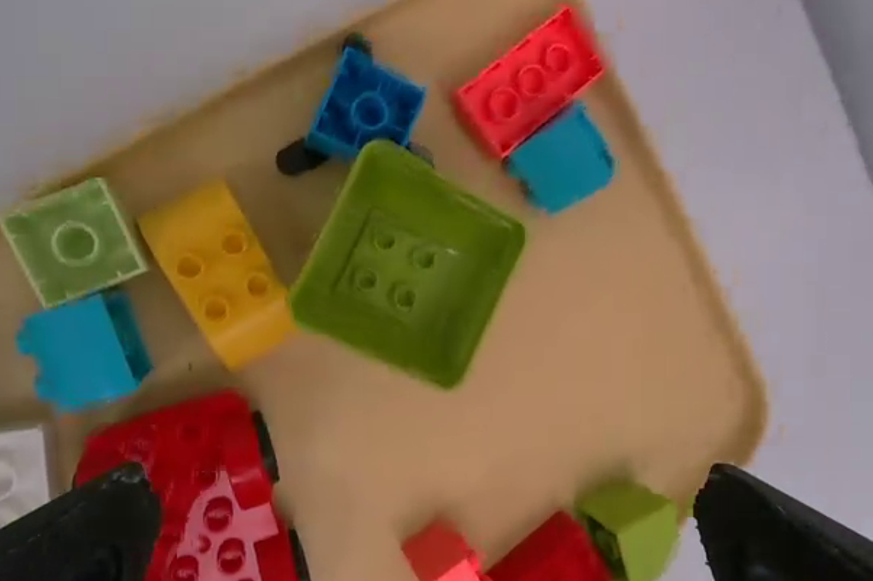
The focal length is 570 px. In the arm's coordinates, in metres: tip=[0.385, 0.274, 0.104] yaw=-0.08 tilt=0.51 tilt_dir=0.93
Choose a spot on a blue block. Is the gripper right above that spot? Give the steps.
Blue block: at (84, 344)
Spot straight below the gripper: (324, 369)
Gap right in the picture ~ -0.078 m
Gap up in the picture ~ 0.017 m
Picture right, in the arm's axes = (cos(yaw), sin(yaw)) = (cos(-0.08), sin(-0.08)) = (0.997, -0.080)
Picture up, in the arm's axes = (-sin(yaw), cos(yaw)) = (0.080, 0.997)
Move = gap right * picture right + gap up * picture up = -0.078 * (0.997, -0.080) + 0.017 * (0.080, 0.997) = (-0.076, 0.023) m
Target = tip + move = (0.385, 0.274) + (-0.076, 0.023) = (0.309, 0.297) m
Length of the move = sqrt((-0.076)**2 + 0.023**2) = 0.079 m
Lined up (within 0.02 m)? 0.079 >= 0.02, so no
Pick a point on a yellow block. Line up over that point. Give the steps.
Yellow block: at (203, 245)
Spot straight below the gripper: (324, 369)
Gap right in the picture ~ -0.043 m
Gap up in the picture ~ 0.048 m
Picture right, in the arm's axes = (cos(yaw), sin(yaw)) = (cos(-0.08), sin(-0.08)) = (0.997, -0.080)
Picture up, in the arm's axes = (-sin(yaw), cos(yaw)) = (0.080, 0.997)
Move = gap right * picture right + gap up * picture up = -0.043 * (0.997, -0.080) + 0.048 * (0.080, 0.997) = (-0.039, 0.051) m
Target = tip + move = (0.385, 0.274) + (-0.039, 0.051) = (0.346, 0.325) m
Length of the move = sqrt((-0.039)**2 + 0.051**2) = 0.064 m
Lined up before the move (within 0.02 m)? 0.064 >= 0.02, so no
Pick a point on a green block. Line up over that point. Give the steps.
Green block: at (71, 238)
Spot straight below the gripper: (324, 369)
Gap right in the picture ~ -0.083 m
Gap up in the picture ~ 0.050 m
Picture right, in the arm's axes = (cos(yaw), sin(yaw)) = (cos(-0.08), sin(-0.08)) = (0.997, -0.080)
Picture up, in the arm's axes = (-sin(yaw), cos(yaw)) = (0.080, 0.997)
Move = gap right * picture right + gap up * picture up = -0.083 * (0.997, -0.080) + 0.050 * (0.080, 0.997) = (-0.079, 0.056) m
Target = tip + move = (0.385, 0.274) + (-0.079, 0.056) = (0.306, 0.330) m
Length of the move = sqrt((-0.079)**2 + 0.056**2) = 0.097 m
Lined up before the move (within 0.02 m)? 0.097 >= 0.02, so no
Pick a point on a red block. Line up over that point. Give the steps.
Red block: at (516, 96)
Spot straight below the gripper: (324, 369)
Gap right in the picture ~ 0.077 m
Gap up in the picture ~ 0.111 m
Picture right, in the arm's axes = (cos(yaw), sin(yaw)) = (cos(-0.08), sin(-0.08)) = (0.997, -0.080)
Picture up, in the arm's axes = (-sin(yaw), cos(yaw)) = (0.080, 0.997)
Move = gap right * picture right + gap up * picture up = 0.077 * (0.997, -0.080) + 0.111 * (0.080, 0.997) = (0.086, 0.105) m
Target = tip + move = (0.385, 0.274) + (0.086, 0.105) = (0.471, 0.379) m
Length of the move = sqrt(0.086**2 + 0.105**2) = 0.136 m
Lined up before the move (within 0.02 m)? 0.136 >= 0.02, so no
